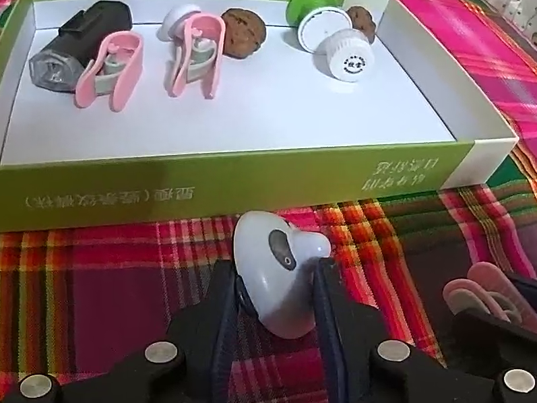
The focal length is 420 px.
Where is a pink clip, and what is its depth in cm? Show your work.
Location: (201, 25)
Endpoints: (178, 52), (220, 60)
Span in the image = sqrt((220 - 178)^2 + (60 - 52)^2) = 43 px
Real span ≈ 2.1 cm
Distance from the camera = focal length * real span / span in the image = 420 * 2.1 / 43 = 20.5 cm
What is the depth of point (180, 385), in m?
0.073
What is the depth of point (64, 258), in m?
0.130
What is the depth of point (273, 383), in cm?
12.0
